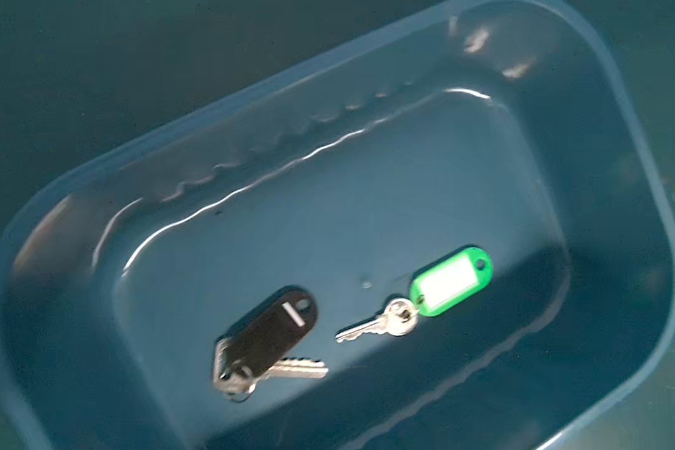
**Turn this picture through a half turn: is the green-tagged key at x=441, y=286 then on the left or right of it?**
Left

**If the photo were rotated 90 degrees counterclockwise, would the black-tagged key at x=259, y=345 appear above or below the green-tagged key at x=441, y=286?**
Below

